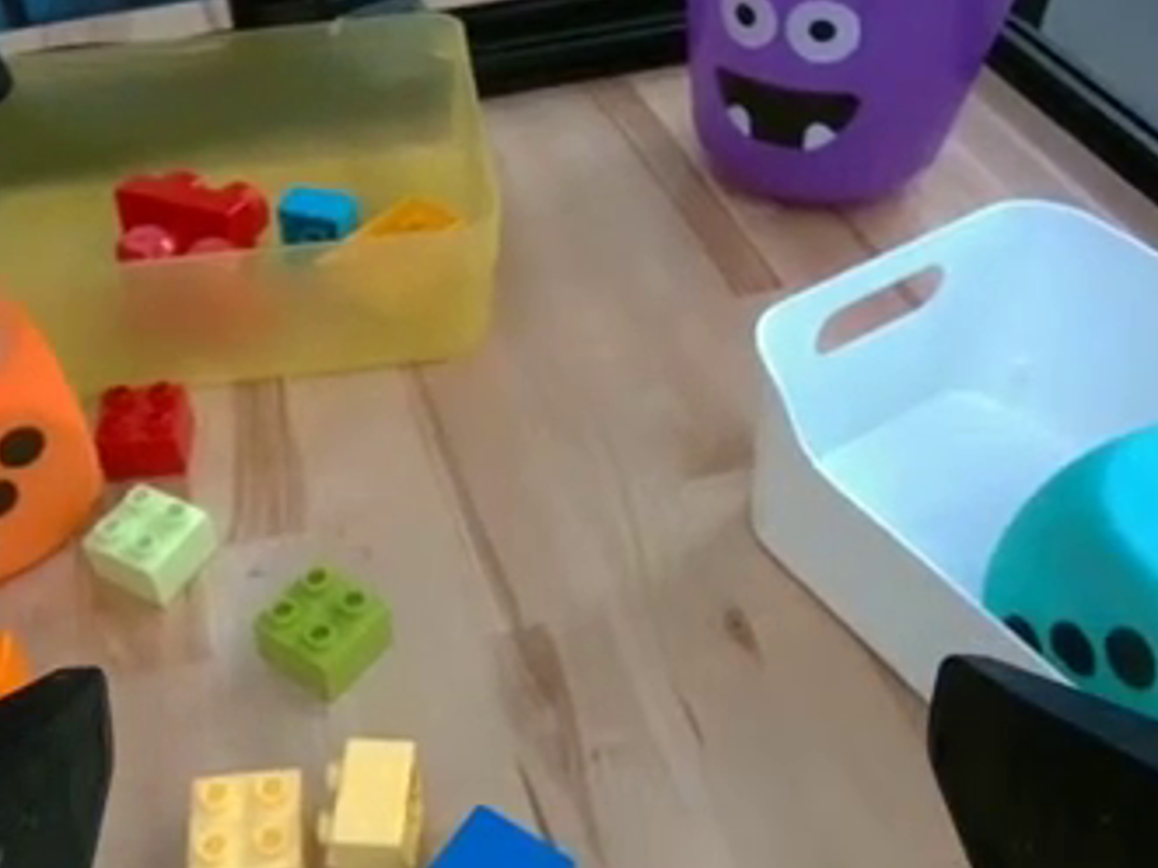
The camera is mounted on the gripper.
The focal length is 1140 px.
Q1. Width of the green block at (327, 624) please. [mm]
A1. 37 mm

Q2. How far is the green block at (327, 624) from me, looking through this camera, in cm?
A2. 36 cm

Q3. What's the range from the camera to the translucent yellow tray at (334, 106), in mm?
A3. 562 mm

